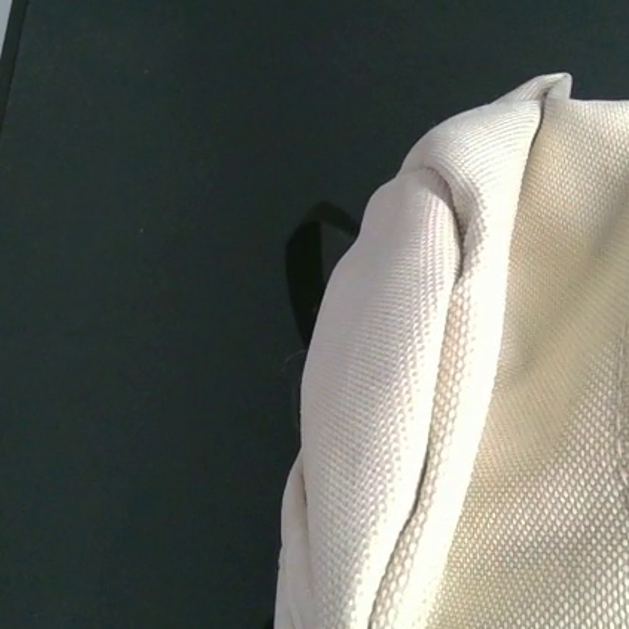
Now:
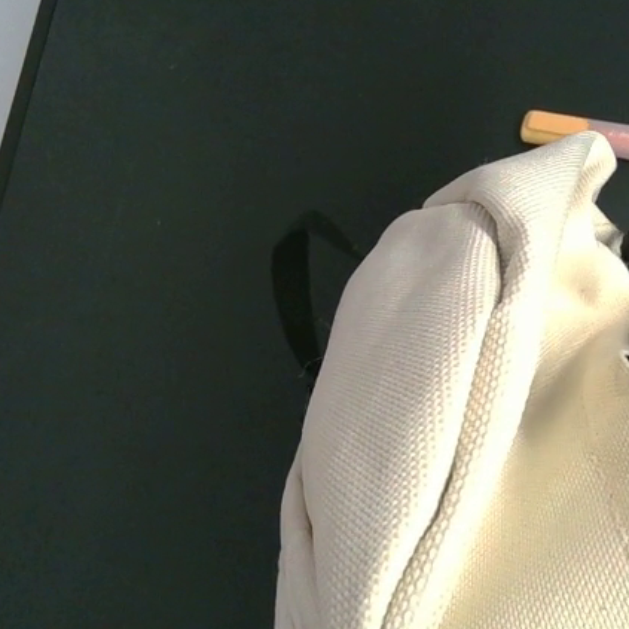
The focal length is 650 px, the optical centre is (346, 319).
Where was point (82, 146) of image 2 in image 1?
[60, 159]
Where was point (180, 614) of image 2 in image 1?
[185, 627]
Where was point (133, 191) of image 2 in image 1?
[113, 201]
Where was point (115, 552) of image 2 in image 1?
[116, 568]
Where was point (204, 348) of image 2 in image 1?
[193, 358]
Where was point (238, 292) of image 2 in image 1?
[224, 299]
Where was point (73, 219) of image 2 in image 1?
[55, 233]
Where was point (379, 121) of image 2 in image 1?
[357, 116]
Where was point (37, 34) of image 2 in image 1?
[8, 47]
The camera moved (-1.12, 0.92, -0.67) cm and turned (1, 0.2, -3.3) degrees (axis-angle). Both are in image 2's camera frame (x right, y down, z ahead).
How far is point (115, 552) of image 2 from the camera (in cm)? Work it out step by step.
Same point in image 1: (116, 568)
Lens distortion: small
With the camera's turn undone = (116, 568) rotated by (-1, -0.2, 3.3) degrees = (97, 568)
Shift in x = 97 - 115 = -18 px
Pixels from centre = 97 - 346 = -249 px
Depth = (focal length · move right - pixels from centre · move ahead) / shift = (650 · (-1.12) - (-249) · (-0.67)) / (-18) = (-728 - 166.83) / (-18) = -894.83 / (-18) = 49.7 cm
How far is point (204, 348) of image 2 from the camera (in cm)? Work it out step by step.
Same point in image 1: (193, 358)
Lens distortion: small
With the camera's turn undone = (193, 358) rotated by (-1, -0.2, 3.3) degrees = (188, 360)
Shift in x = 188 - 204 = -16 px
Pixels from centre = 188 - 346 = -158 px
Depth = (focal length · move right - pixels from centre · move ahead) / shift = (650 · (-1.12) - (-158) · (-0.67)) / (-16) = (-728 - 105.86) / (-16) = -833.86 / (-16) = 52.1 cm
